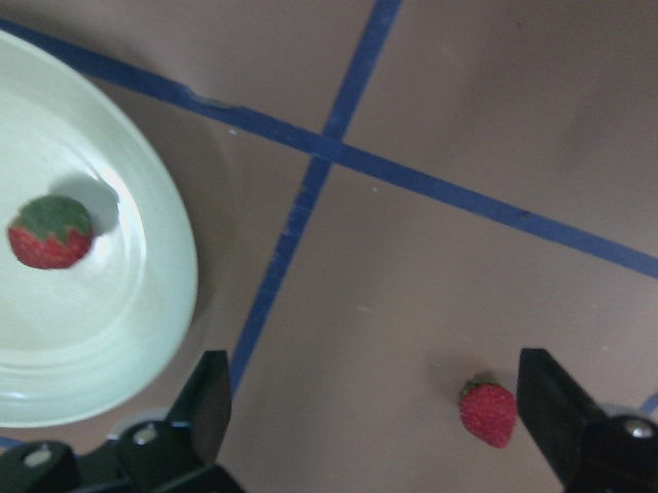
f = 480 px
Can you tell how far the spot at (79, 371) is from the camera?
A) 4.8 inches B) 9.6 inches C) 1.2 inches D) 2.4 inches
B) 9.6 inches
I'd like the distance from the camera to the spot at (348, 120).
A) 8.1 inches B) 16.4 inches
A) 8.1 inches
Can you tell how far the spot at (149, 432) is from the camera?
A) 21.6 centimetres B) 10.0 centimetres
B) 10.0 centimetres
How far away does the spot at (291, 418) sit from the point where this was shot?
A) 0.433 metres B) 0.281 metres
B) 0.281 metres
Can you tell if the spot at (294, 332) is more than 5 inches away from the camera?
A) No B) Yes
B) Yes
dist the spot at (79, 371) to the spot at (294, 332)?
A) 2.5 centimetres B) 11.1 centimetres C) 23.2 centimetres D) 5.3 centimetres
B) 11.1 centimetres
